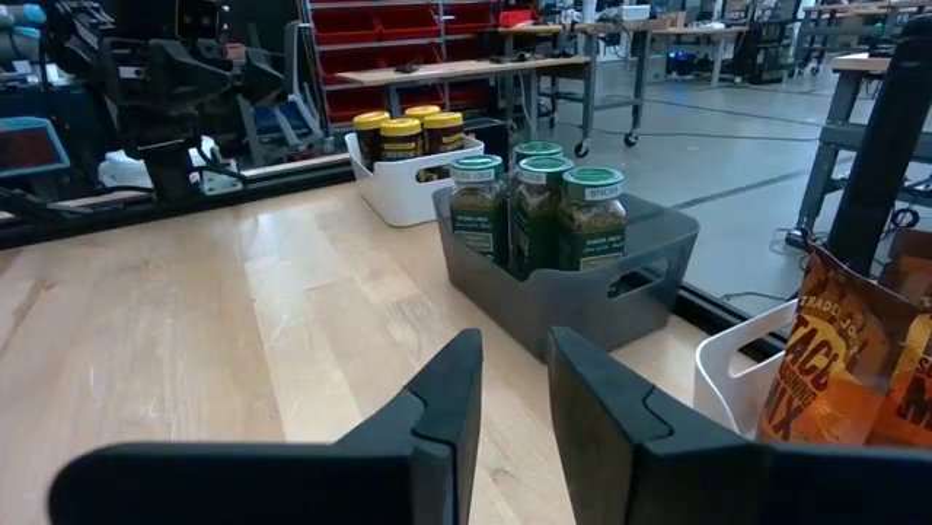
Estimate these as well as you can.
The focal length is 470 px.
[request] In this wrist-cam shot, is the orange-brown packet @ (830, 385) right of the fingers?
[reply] Yes
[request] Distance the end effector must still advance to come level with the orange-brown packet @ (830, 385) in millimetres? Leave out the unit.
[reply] 66
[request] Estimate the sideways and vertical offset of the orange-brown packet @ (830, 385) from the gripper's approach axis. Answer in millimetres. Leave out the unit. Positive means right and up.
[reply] [138, -57]
